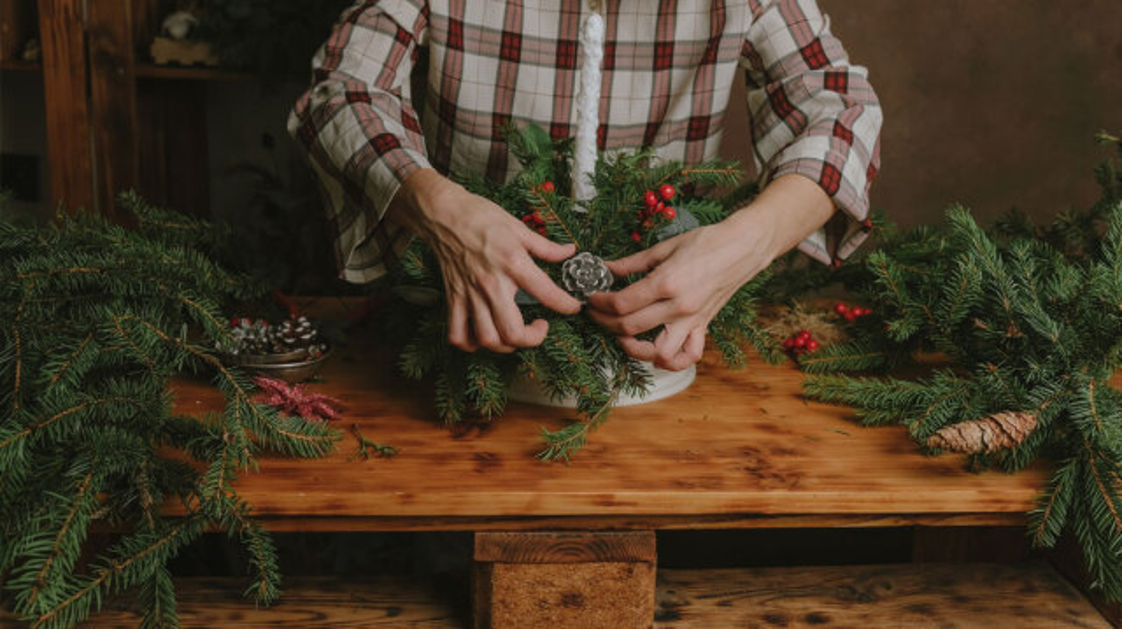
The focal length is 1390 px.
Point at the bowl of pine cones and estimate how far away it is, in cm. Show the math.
Location: (277, 347)
Endpoints: (220, 344), (330, 353)
Apparent size = √((330 − 220)² + (353 − 344)²) = 110 px
True size ≈ 10.7 cm
Distance = focal length × true size ÷ apparent size = 1390 × 10.7 ÷ 110 = 135.2 cm
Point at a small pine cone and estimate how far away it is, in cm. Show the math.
Location: (986, 433)
Endpoints: (928, 444), (1035, 424)
Apparent size = √((1035 − 928)² + (444 − 424)²) = 109 px
True size ≈ 9.2 cm
Distance = focal length × true size ÷ apparent size = 1390 × 9.2 ÷ 109 = 117.3 cm
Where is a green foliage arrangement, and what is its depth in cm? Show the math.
Location: (567, 337)
Endpoints: (409, 375), (735, 169)
Apparent size = √((735 − 409)² + (375 − 169)²) = 386 px
True size ≈ 34.6 cm
Distance = focal length × true size ÷ apparent size = 1390 × 34.6 ÷ 386 = 124.6 cm
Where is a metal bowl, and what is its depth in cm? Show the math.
Location: (284, 368)
Endpoints: (235, 363), (321, 365)
Apparent size = √((321 − 235)² + (365 − 363)²) = 86 px
True size ≈ 8.2 cm
Distance = focal length × true size ÷ apparent size = 1390 × 8.2 ÷ 86 = 132.5 cm
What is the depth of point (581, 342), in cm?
122.1
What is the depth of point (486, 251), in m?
1.19
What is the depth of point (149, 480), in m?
1.12
